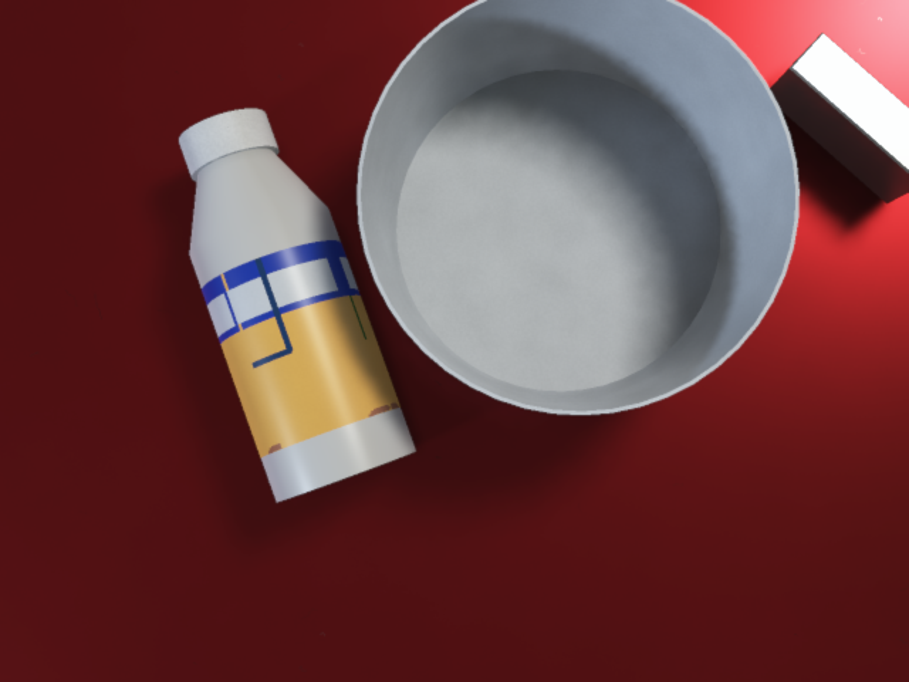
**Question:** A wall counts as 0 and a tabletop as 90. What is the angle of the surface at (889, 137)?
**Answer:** About 90°.

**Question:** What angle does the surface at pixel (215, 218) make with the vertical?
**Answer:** About 54°.

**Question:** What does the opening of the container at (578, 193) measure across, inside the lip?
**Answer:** About 128 mm.

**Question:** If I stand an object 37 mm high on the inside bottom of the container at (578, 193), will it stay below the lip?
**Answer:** Yep.

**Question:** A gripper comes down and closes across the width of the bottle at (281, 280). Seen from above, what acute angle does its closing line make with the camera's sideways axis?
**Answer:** About 21°.

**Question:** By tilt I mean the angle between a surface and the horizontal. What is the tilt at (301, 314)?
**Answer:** About 15°.

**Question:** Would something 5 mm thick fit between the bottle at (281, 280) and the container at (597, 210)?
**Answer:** Yep.

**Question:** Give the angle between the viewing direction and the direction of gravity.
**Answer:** About 4°.

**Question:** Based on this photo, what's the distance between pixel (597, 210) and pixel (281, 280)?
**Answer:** About 116 mm.

